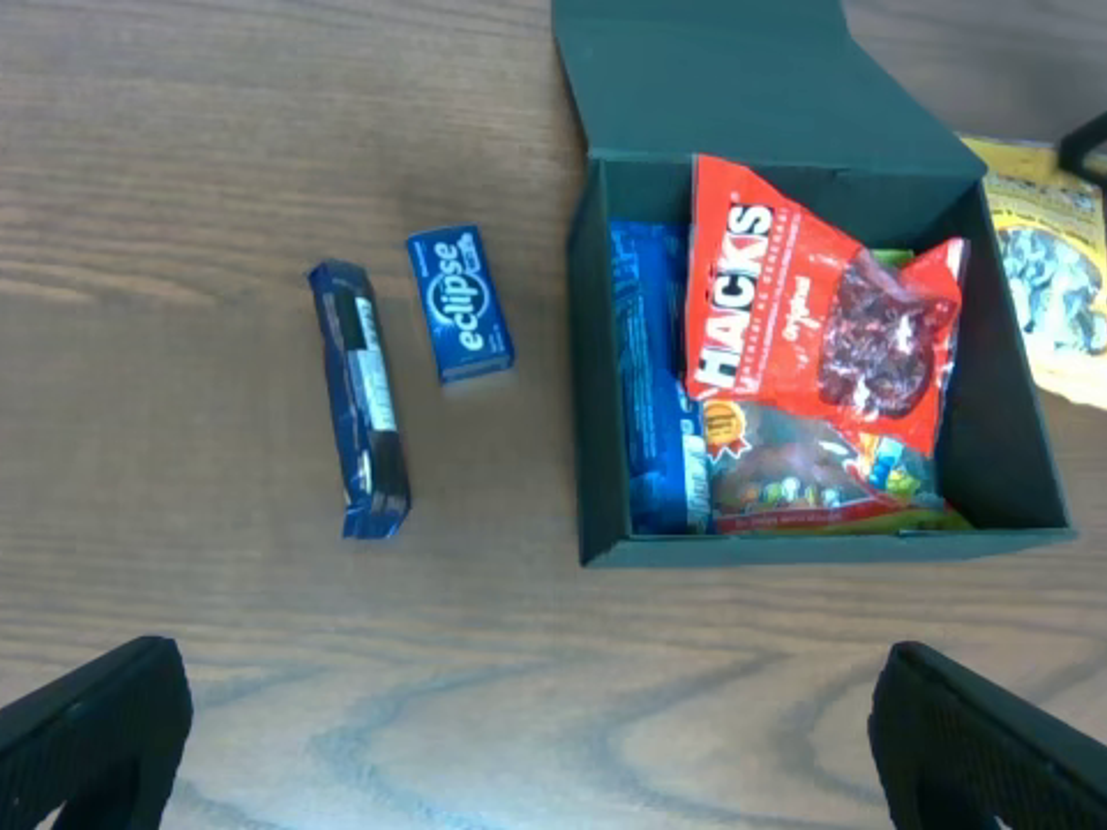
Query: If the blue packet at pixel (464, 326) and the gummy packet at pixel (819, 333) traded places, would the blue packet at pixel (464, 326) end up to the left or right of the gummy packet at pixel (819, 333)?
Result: right
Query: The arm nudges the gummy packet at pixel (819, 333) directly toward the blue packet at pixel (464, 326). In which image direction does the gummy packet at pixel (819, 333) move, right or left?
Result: left
